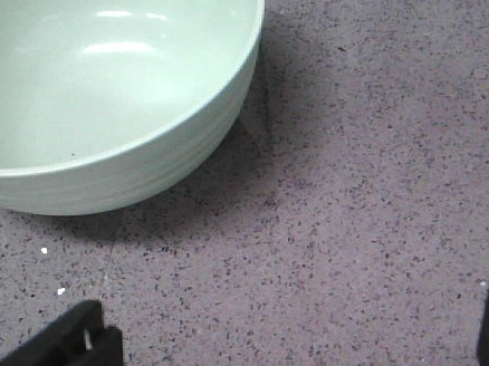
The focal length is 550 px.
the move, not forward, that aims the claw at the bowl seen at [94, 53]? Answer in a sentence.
I'd say 127 millimetres to the left and 26 millimetres up.
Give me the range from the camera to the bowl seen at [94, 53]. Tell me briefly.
353 millimetres, roughly.
